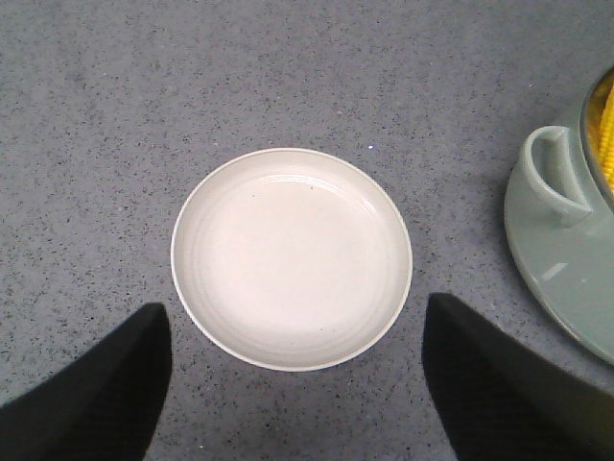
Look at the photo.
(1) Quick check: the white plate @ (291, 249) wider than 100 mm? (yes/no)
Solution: yes
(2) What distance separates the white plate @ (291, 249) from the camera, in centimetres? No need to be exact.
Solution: approximately 40 cm
